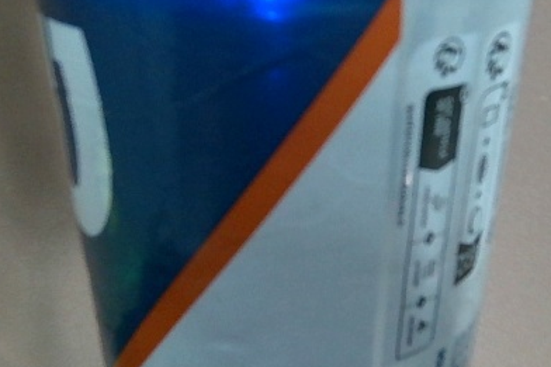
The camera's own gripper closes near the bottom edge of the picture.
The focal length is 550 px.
The Euclidean distance from the gripper fingertips to the can at (277, 165) is 11.5 cm.
